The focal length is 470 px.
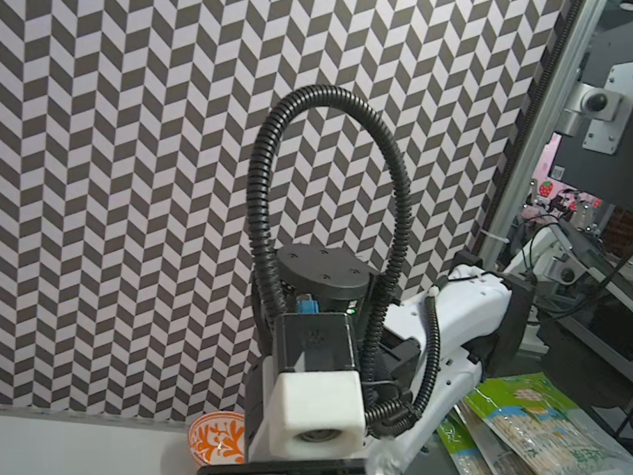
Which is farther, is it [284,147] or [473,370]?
[284,147]

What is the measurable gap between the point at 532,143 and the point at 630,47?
0.184m

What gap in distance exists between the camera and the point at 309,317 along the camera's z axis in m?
0.179

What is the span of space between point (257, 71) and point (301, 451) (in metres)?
0.501

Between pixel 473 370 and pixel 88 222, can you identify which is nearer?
pixel 473 370

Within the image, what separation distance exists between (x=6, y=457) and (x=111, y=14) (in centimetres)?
49.6

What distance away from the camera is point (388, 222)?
2.281 feet

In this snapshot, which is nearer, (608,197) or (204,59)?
(204,59)

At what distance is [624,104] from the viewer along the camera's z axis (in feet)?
2.109

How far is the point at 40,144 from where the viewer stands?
567 millimetres

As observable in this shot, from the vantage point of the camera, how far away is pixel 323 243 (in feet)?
2.249

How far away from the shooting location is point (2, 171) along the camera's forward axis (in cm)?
56.6

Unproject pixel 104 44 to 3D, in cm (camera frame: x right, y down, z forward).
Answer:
(-23.6, -19.6, 54.8)

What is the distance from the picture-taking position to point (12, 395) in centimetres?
66.1

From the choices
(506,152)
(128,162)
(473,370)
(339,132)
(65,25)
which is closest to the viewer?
(473,370)

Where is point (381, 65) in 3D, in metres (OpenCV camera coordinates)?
(0.084, -0.197, 0.619)

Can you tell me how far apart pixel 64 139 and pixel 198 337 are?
30.3 cm

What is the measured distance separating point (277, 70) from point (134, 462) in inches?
19.65

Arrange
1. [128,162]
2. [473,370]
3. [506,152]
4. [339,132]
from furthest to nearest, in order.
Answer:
1. [506,152]
2. [339,132]
3. [128,162]
4. [473,370]

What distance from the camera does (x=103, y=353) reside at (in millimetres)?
669

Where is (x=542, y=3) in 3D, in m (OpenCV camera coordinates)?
(0.290, -0.276, 0.639)

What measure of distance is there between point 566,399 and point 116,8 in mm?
868

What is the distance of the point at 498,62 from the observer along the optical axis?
0.651 m
